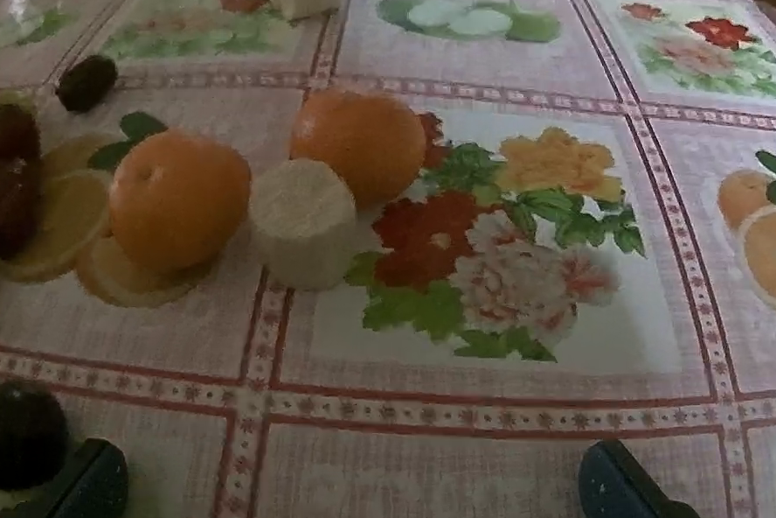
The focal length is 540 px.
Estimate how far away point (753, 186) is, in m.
0.150
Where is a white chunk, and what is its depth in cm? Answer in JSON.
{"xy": [301, 205], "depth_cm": 12.1}
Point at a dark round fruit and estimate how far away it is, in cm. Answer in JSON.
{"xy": [10, 430], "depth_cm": 9.8}
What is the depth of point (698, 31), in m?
0.209
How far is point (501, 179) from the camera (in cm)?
15.9
